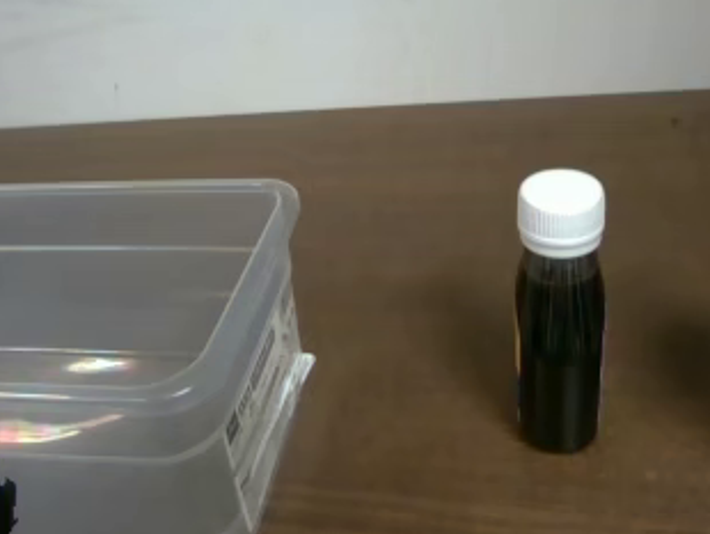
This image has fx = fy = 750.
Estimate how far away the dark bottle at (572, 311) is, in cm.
26.7
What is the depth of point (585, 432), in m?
0.30
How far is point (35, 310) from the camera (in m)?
0.38
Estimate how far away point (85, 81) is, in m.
0.68
